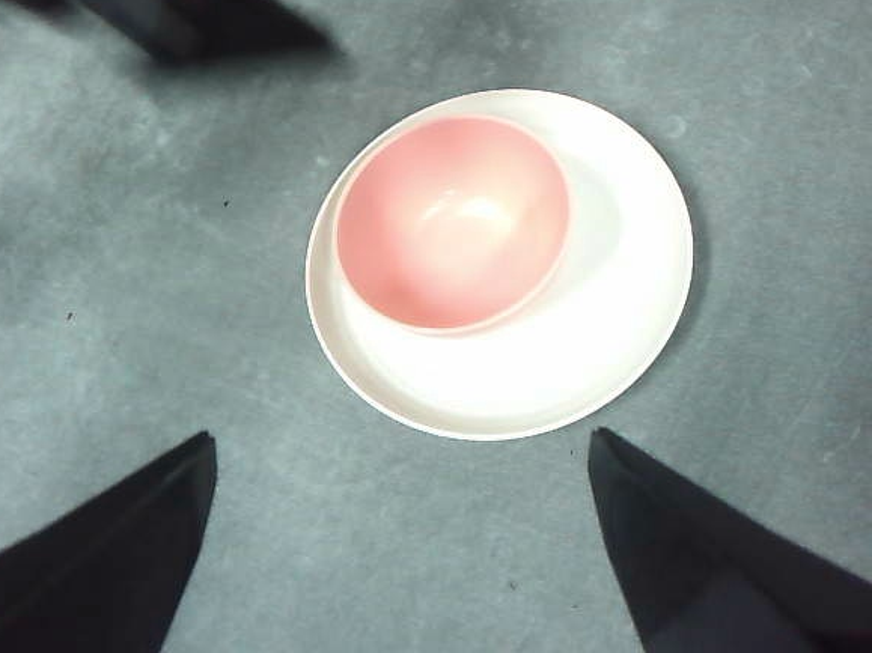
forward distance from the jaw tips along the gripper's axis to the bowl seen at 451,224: 28.3 cm
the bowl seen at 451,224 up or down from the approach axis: down
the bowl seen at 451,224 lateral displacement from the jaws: right by 2.9 cm
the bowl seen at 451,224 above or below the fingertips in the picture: above
